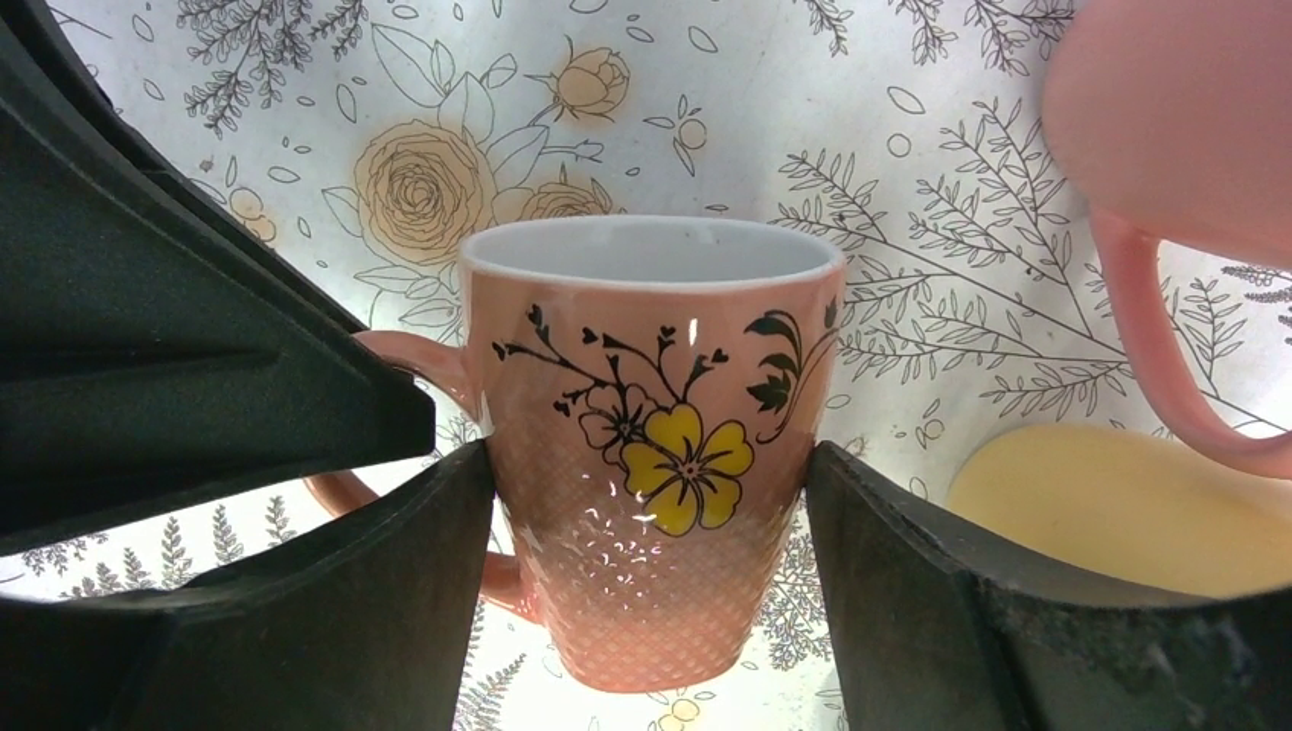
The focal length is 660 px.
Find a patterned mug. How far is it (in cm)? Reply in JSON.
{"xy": [634, 373], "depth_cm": 10.7}
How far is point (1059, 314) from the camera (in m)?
0.186
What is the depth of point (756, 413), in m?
0.115
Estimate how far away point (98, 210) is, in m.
0.096
